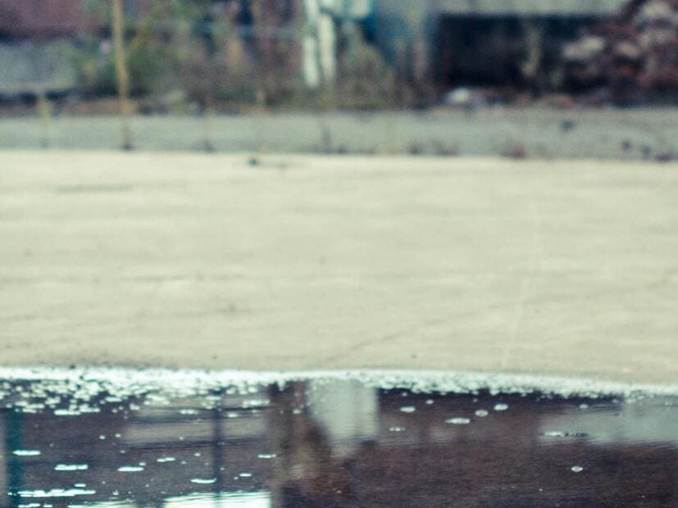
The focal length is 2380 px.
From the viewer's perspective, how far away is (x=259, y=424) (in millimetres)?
5547

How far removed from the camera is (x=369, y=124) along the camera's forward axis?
751 inches

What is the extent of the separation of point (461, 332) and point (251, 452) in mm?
2063

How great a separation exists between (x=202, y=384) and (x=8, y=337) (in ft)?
3.49

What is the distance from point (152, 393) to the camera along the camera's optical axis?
19.7ft

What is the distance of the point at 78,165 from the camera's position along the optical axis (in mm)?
14551

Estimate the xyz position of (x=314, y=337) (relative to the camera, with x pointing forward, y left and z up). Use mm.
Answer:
(7085, 73, -247)

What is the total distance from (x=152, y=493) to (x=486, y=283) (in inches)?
149

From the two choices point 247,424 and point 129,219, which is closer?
point 247,424

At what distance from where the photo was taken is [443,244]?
31.4ft

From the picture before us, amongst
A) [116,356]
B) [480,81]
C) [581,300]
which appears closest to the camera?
[116,356]

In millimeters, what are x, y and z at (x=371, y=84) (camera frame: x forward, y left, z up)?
(22455, -306, 1590)

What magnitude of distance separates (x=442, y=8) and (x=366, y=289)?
17.8 meters

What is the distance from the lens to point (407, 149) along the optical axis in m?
15.5

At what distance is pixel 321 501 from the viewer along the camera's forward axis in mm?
4610

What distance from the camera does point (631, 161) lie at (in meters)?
14.7

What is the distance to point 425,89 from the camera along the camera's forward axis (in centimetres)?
2288

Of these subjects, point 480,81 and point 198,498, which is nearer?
point 198,498

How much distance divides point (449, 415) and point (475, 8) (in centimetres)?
2029

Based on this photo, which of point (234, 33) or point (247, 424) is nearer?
point (247, 424)

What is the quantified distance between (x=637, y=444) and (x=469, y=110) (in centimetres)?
1626

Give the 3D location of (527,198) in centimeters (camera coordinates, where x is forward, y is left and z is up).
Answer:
(1159, -91, 27)

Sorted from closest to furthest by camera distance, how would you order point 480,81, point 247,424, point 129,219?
point 247,424 → point 129,219 → point 480,81
